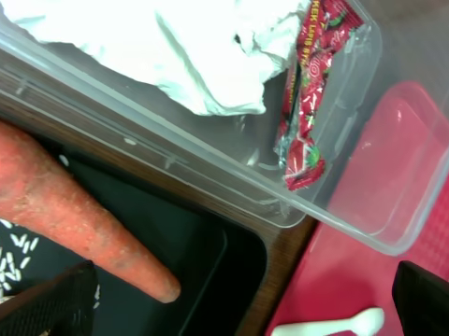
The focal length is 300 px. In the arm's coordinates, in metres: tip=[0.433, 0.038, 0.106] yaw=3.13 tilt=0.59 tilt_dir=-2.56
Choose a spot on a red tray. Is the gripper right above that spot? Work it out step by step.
Red tray: at (416, 188)
Where the gripper would land: (159, 199)
Offset right in the image ≈ 0.118 m
Offset up in the image ≈ 0.014 m
Image right, in the arm's axes = (cos(yaw), sin(yaw)) = (cos(3.13), sin(3.13)) = (-1.000, 0.012)
Image up, in the arm's axes = (-sin(yaw), cos(yaw)) = (-0.012, -1.000)
Move = offset right * image right + offset up * image up = 0.118 * (-1.000, 0.012) + 0.014 * (-0.012, -1.000) = (-0.118, -0.013) m
Target = tip + move = (0.433, 0.038) + (-0.118, -0.013) = (0.315, 0.025) m
Distance to move = sqrt((-0.118)^2 + (-0.013)^2) = 0.119 m
Lined up (within 0.02 m)? 0.119 >= 0.02, so no
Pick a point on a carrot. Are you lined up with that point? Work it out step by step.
Carrot: at (52, 215)
Where the gripper would land: (159, 199)
Offset right in the image ≈ -0.056 m
Offset up in the image ≈ 0.005 m (measured parallel to the ground, though from here the point appears below the landing spot)
Image right, in the arm's axes = (cos(yaw), sin(yaw)) = (cos(3.13), sin(3.13)) = (-1.000, 0.012)
Image up, in the arm's axes = (-sin(yaw), cos(yaw)) = (-0.012, -1.000)
Move = offset right * image right + offset up * image up = -0.056 * (-1.000, 0.012) + 0.005 * (-0.012, -1.000) = (0.056, -0.006) m
Target = tip + move = (0.433, 0.038) + (0.056, -0.006) = (0.489, 0.032) m
Distance to move = sqrt(0.056^2 + (-0.006)^2) = 0.056 m
Lined up (within 0.02 m)? 0.056 >= 0.02, so no
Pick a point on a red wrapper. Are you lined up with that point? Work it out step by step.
Red wrapper: at (309, 104)
Where the gripper would land: (159, 199)
Offset right in the image ≈ 0.099 m
Offset up in the image ≈ 0.063 m
Image right, in the arm's axes = (cos(yaw), sin(yaw)) = (cos(3.13), sin(3.13)) = (-1.000, 0.012)
Image up, in the arm's axes = (-sin(yaw), cos(yaw)) = (-0.012, -1.000)
Move = offset right * image right + offset up * image up = 0.099 * (-1.000, 0.012) + 0.063 * (-0.012, -1.000) = (-0.100, -0.062) m
Target = tip + move = (0.433, 0.038) + (-0.100, -0.062) = (0.333, -0.024) m
Distance to move = sqrt((-0.100)^2 + (-0.062)^2) = 0.118 m
Lined up (within 0.02 m)? 0.118 >= 0.02, so no
